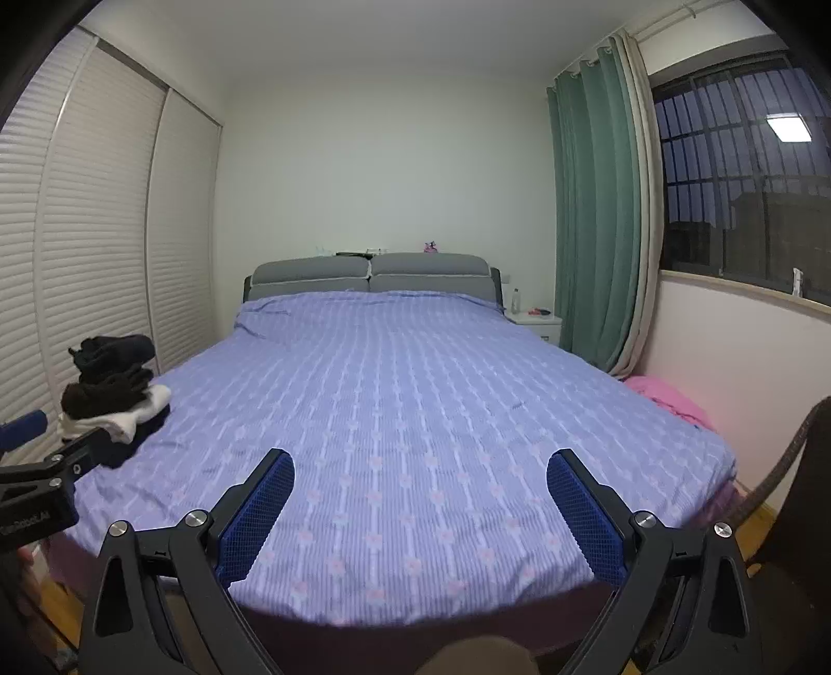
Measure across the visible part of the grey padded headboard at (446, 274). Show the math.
True size ≈ 89.0 cm
Endpoints: (370, 268), (494, 279)
Size in pixels = √((494 - 370)² + (279 - 268)²) = 124 px
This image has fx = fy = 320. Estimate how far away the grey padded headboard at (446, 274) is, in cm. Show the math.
Distance = focal length · true size / size in pixels = 320 · 89.0 / 124 = 229.7 cm
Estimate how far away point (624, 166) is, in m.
1.370
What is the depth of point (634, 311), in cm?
148.3
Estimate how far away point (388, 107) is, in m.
2.006
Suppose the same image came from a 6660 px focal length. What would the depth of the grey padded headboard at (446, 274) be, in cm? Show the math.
Distance = focal length · true size / size in pixels = 6660 · 89.0 / 124 = 4780.2 cm
